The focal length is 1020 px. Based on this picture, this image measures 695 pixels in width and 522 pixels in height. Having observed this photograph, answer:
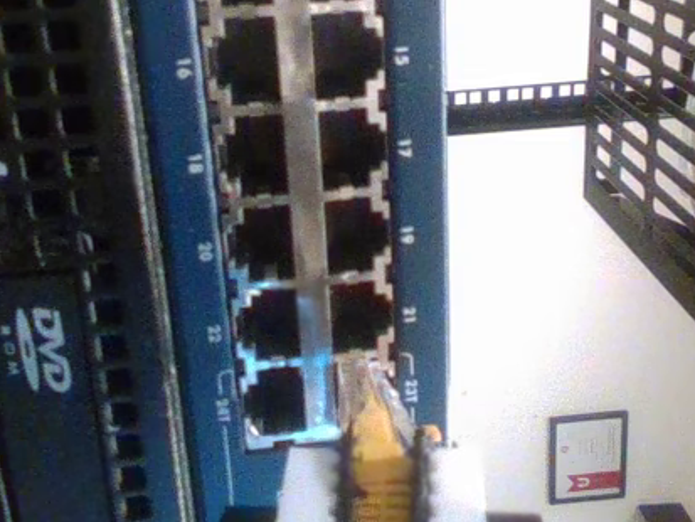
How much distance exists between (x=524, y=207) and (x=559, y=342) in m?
0.635

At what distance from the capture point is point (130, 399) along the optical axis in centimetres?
15.5

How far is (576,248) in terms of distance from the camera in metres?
3.103

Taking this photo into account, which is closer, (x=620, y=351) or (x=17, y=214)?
(x=17, y=214)

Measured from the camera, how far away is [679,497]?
3.792 meters

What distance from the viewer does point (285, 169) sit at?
0.155 m

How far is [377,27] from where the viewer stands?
147mm

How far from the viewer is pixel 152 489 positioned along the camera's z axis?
16.2 cm

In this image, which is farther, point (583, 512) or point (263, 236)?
point (583, 512)

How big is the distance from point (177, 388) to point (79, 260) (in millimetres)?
29

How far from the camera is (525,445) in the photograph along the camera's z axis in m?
3.632

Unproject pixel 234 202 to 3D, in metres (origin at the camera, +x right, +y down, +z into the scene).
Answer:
(-0.017, -0.009, 0.156)

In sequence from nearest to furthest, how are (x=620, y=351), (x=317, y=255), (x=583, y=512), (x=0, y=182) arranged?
(x=0, y=182) < (x=317, y=255) < (x=620, y=351) < (x=583, y=512)

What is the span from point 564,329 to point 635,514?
0.931 metres

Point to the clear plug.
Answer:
[357, 393]

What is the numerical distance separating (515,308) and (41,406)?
318.4 centimetres

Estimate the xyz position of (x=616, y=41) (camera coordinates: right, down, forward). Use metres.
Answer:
(0.145, -0.118, 0.547)

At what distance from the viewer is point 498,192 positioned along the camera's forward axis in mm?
2976
